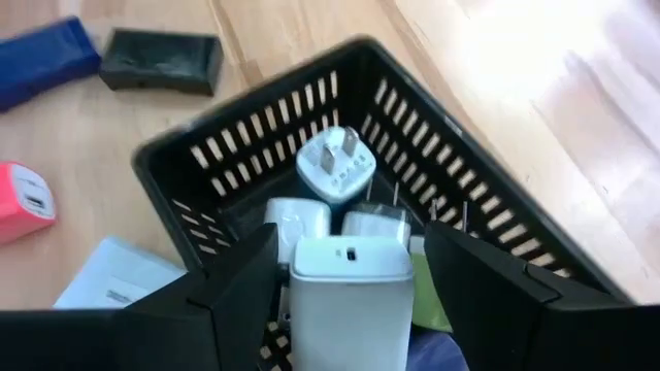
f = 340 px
Q: What should the robot do to move the basket at <217, 166> to where the white adapter at <335, 160> is? Give the distances along the camera's left/right, up/down and forward/back. Round it.
A: Right by 0.05m, up by 0.00m, back by 0.01m.
Q: in the image, relative to the basket at <217, 166>, is the red charger at <26, 196> left or right?
A: Left.
Q: Is the white adapter at <335, 160> narrow enough to grasp if the fingers open to 0.055m? Yes or no?
A: Yes.
